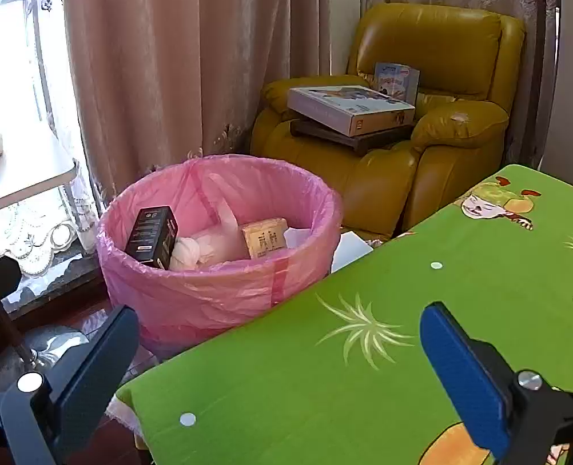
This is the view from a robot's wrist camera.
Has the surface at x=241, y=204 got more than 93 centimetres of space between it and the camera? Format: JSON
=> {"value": false}
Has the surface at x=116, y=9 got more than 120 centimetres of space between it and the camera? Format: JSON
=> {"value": false}
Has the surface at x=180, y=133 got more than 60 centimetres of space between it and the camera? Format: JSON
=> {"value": true}
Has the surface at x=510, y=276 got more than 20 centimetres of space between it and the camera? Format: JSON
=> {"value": true}
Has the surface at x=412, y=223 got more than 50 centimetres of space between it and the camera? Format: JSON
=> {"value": true}
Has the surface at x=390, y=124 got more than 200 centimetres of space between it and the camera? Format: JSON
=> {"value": false}
